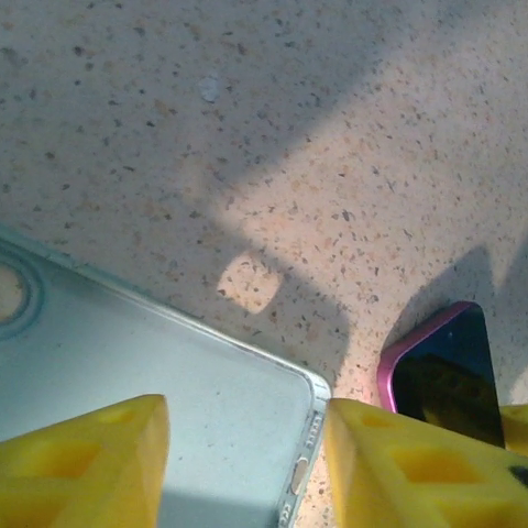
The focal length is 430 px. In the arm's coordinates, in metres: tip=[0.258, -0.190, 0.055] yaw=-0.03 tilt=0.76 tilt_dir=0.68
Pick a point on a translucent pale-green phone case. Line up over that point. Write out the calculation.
Translucent pale-green phone case: at (108, 363)
Going straight down, the gripper lands at: (163, 376)
Error right in the image ≈ -0.016 m
Error up in the image ≈ 0.006 m
Image right, in the arm's axes = (cos(yaw), sin(yaw)) = (cos(-0.03), sin(-0.03)) = (1.000, -0.030)
Image up, in the arm's axes = (-sin(yaw), cos(yaw)) = (0.030, 1.000)
Move = error right * image right + error up * image up = -0.016 * (1.000, -0.030) + 0.006 * (0.030, 1.000) = (-0.016, 0.006) m
New position = tip + move = (0.258, -0.190) + (-0.016, 0.006) = (0.242, -0.184) m
Distance to move = sqrt((-0.016)^2 + 0.006^2) = 0.017 m
Lined up before the move (within 0.02 m)? 0.017 < 0.02, so yes
